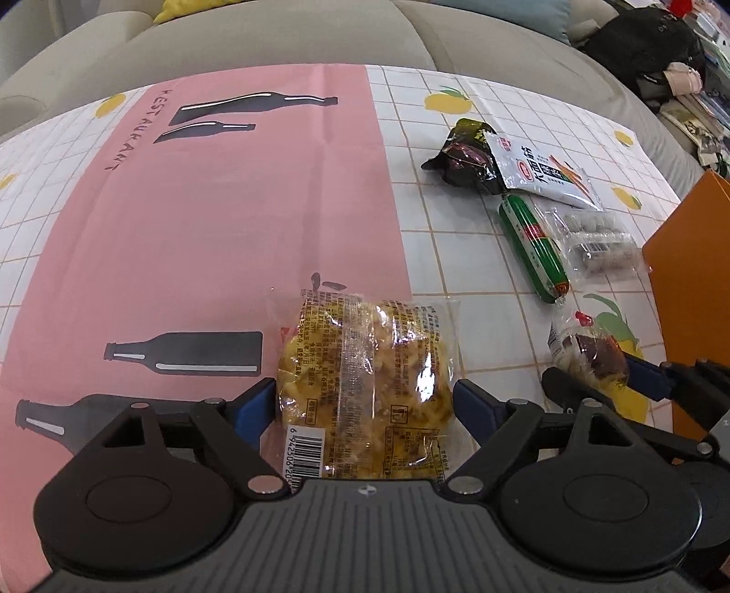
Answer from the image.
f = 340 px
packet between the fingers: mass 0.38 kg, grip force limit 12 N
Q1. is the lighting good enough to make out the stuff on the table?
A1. Yes, the scene is evenly lit and the items on the table are easy to make out.

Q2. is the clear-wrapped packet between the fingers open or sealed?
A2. looks sealed

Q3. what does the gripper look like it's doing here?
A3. It looks like it's picking up or holding a clear-wrapped yellowish packet over the table.

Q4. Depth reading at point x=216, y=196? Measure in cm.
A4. 22

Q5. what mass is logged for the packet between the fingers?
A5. The packet's mass is logged as 0.38 kg.

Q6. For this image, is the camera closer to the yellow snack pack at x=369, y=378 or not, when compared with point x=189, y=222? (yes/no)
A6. Yes

